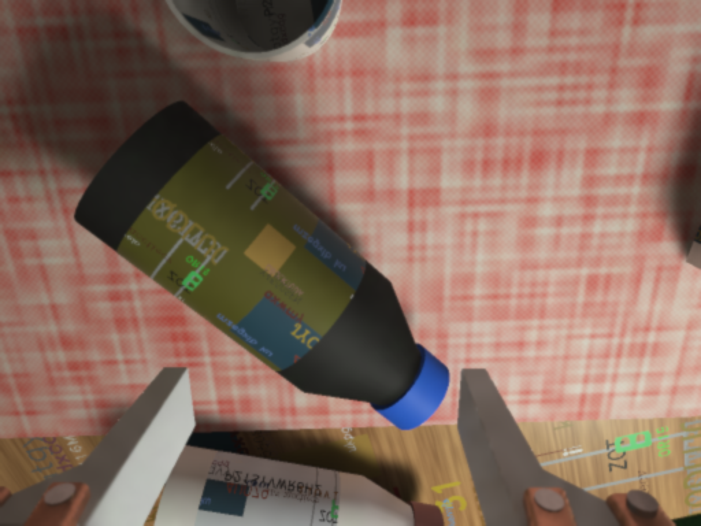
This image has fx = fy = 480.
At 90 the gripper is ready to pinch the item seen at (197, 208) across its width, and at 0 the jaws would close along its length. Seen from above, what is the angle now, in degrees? 43°.
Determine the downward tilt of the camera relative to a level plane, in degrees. 69°.
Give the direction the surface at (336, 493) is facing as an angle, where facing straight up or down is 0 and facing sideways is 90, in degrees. 82°.
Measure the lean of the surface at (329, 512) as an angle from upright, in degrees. 30°.
